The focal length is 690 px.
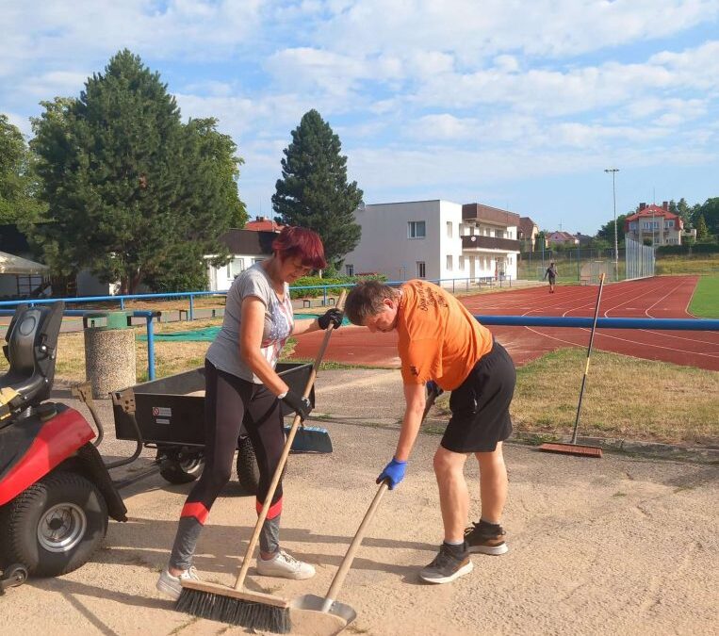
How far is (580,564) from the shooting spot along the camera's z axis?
358 cm

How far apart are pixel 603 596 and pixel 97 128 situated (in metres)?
32.4

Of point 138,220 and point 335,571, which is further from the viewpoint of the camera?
point 138,220

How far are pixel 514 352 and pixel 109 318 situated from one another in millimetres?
7994

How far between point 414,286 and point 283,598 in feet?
5.21

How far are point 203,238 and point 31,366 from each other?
104ft

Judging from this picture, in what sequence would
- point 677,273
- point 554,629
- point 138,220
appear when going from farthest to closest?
point 677,273 > point 138,220 > point 554,629

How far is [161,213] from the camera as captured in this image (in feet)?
105

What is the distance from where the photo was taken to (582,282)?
179ft

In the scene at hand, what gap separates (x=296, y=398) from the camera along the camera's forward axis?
3.49 metres

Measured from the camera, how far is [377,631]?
9.84 ft

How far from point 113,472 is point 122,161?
2848cm

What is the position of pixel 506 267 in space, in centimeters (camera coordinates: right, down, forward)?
(1495, -517, 6994)

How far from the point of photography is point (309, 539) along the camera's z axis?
160 inches

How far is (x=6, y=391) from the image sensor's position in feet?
11.4

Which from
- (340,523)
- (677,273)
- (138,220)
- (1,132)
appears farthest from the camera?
(677,273)

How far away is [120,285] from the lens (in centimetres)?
3306

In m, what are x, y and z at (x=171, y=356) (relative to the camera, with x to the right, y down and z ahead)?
(-3.39, 0.70, 12.45)

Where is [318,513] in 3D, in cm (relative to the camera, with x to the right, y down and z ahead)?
(-27, 127, 445)

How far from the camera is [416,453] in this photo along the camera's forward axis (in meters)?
5.71

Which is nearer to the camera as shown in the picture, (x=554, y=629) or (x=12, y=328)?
(x=554, y=629)

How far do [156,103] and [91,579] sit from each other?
33.0 meters

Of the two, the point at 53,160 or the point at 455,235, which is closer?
the point at 53,160
